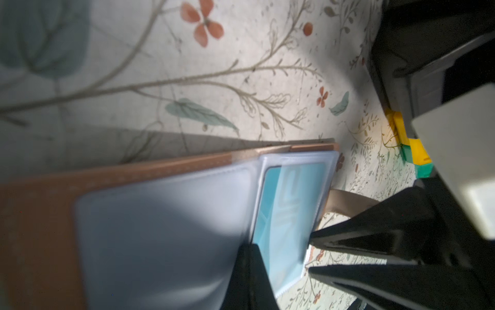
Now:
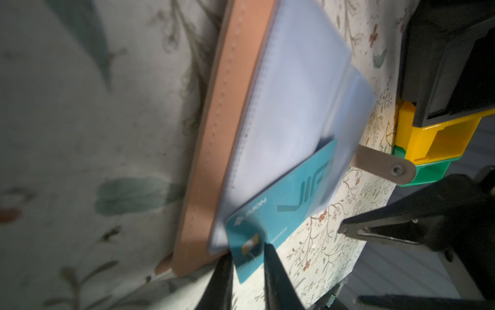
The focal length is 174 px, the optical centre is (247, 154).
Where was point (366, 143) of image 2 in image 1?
[355, 171]
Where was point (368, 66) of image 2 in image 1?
[326, 122]
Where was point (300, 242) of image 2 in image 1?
[299, 289]
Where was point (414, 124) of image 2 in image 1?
[407, 134]
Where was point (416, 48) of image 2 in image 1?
[386, 72]
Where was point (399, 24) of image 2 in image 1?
[357, 61]
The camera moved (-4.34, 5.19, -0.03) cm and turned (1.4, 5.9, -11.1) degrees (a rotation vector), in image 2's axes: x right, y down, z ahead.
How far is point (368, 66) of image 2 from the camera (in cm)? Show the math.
In image 1: (326, 122)
Lens distortion: small, but non-square pixels can throw off triangulation
Estimated depth ~ 12.7 cm
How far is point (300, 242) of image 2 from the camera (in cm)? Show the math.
In image 1: (299, 289)
Lens distortion: small, but non-square pixels can throw off triangulation
Estimated depth ~ 16.9 cm
